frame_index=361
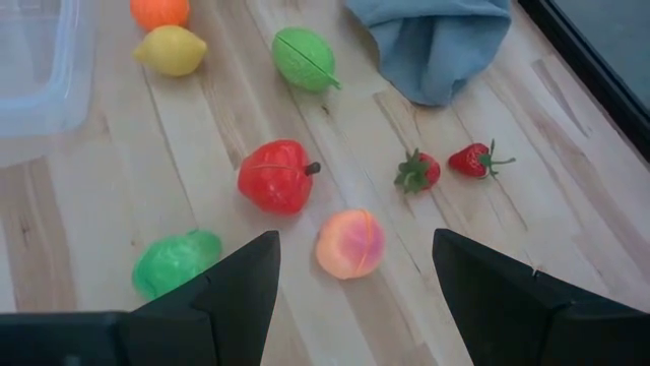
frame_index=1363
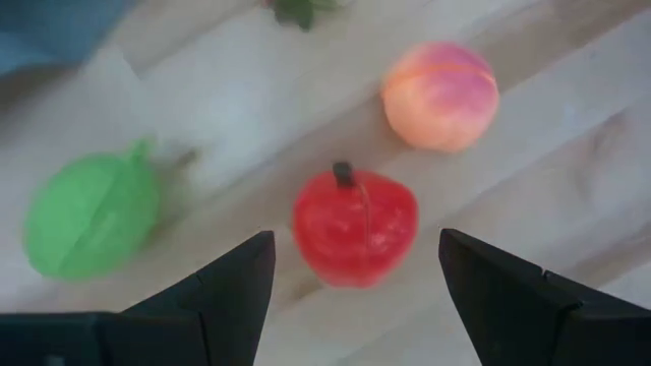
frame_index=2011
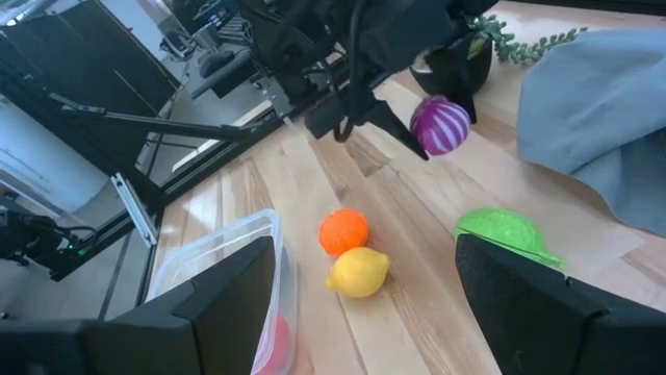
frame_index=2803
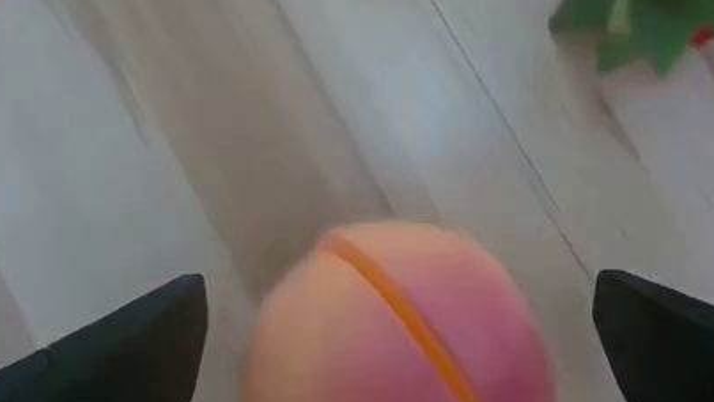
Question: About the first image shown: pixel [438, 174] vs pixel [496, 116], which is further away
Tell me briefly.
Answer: Pixel [496, 116], by depth.

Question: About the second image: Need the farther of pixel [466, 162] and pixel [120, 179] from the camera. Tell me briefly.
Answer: Pixel [466, 162] is the more distant one.

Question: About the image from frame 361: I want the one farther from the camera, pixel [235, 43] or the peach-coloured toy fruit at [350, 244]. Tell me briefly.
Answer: pixel [235, 43]

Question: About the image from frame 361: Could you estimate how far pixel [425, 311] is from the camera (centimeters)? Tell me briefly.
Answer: 27.1 cm from the camera.

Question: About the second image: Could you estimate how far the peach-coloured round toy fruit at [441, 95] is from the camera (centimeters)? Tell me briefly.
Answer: Looks like 14.7 cm.

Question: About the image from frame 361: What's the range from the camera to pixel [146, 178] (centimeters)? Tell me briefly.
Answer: 28.1 cm or so.

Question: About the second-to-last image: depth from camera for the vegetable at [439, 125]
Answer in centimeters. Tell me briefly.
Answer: 28.4 cm, roughly.

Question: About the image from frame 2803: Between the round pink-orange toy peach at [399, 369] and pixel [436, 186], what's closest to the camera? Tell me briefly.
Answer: The round pink-orange toy peach at [399, 369] is nearer the lens.

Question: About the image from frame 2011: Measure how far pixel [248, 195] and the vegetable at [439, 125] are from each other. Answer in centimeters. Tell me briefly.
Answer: It comes to 35.7 cm.

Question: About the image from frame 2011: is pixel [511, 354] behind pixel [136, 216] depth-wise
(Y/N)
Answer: N

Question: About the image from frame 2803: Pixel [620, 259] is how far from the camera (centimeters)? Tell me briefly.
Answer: Depth: 12.4 cm.

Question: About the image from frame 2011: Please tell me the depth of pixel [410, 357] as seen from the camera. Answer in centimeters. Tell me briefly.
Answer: I'd estimate 25.9 cm.

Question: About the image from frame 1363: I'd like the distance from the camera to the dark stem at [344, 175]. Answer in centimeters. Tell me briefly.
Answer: 14.5 cm or so.

